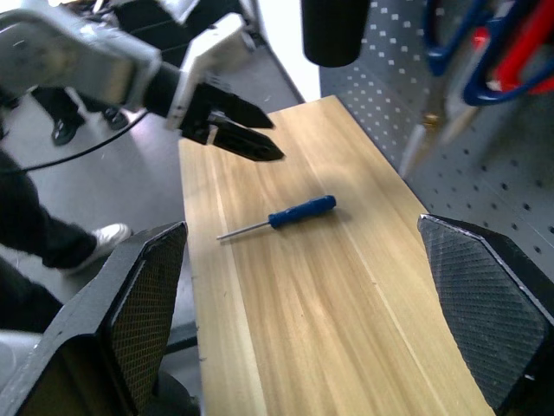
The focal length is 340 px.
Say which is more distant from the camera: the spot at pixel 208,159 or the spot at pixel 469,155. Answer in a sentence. For the spot at pixel 208,159 versus the spot at pixel 469,155, the deeper object is the spot at pixel 208,159.
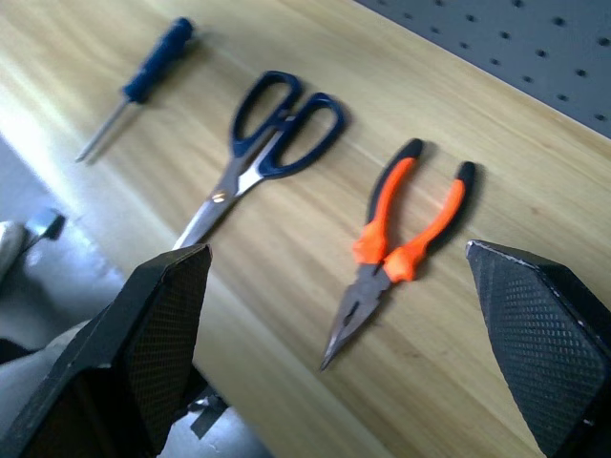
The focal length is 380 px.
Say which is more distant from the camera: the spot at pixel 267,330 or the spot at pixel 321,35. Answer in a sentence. For the spot at pixel 267,330 versus the spot at pixel 321,35, the deeper object is the spot at pixel 321,35.
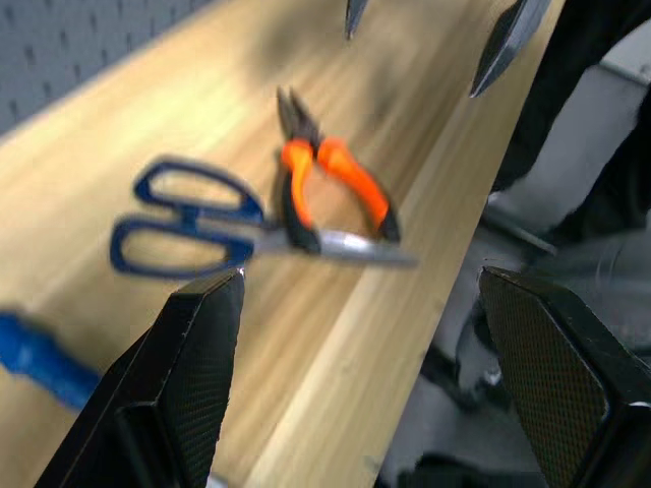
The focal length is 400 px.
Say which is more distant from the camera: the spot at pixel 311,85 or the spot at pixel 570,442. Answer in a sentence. For the spot at pixel 311,85 versus the spot at pixel 570,442, the deeper object is the spot at pixel 311,85.
